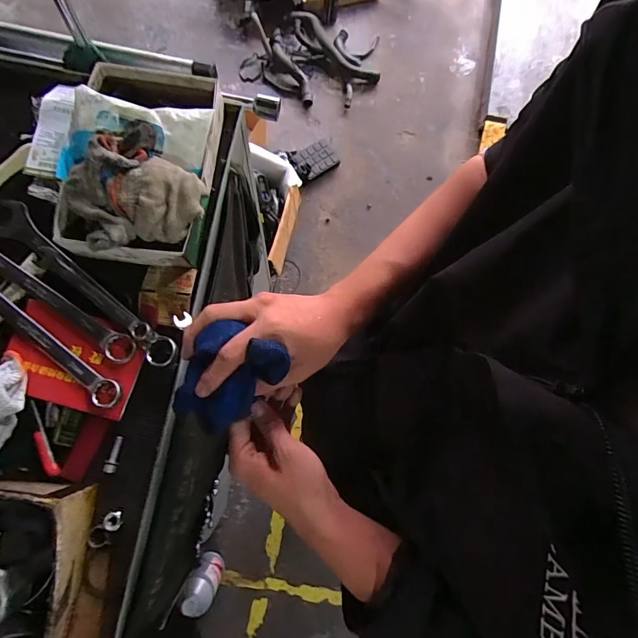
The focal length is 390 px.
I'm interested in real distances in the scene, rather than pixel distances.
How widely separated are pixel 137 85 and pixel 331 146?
122.7 centimetres

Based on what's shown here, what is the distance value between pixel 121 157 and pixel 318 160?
1261mm

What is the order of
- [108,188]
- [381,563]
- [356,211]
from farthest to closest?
[356,211] → [108,188] → [381,563]

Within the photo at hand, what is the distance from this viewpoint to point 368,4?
1.728 meters

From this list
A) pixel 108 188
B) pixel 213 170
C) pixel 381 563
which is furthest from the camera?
pixel 213 170

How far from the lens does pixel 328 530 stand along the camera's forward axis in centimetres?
32.2

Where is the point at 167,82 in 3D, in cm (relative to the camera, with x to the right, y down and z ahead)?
(-18.3, -28.5, 47.1)

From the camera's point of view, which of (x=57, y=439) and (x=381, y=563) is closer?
(x=381, y=563)

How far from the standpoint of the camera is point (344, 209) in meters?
1.573

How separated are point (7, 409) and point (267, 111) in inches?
18.22

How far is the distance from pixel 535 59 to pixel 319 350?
1.875 meters

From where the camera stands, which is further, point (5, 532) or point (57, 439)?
point (57, 439)

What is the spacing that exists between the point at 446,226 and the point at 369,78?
158.2 centimetres

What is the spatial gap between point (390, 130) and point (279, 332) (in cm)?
156.9

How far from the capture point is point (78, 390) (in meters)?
0.420

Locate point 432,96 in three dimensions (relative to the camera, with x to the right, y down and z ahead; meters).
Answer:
(0.485, -0.953, 1.670)

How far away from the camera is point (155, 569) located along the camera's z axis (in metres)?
0.437

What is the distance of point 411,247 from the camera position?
1.233 feet

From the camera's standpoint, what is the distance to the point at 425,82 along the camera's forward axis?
1.683 m

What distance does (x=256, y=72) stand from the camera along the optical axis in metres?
1.694

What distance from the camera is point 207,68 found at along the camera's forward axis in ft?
1.773

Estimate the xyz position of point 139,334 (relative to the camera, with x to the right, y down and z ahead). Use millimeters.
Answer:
(-197, 17, 427)

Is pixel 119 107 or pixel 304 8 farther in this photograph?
pixel 304 8
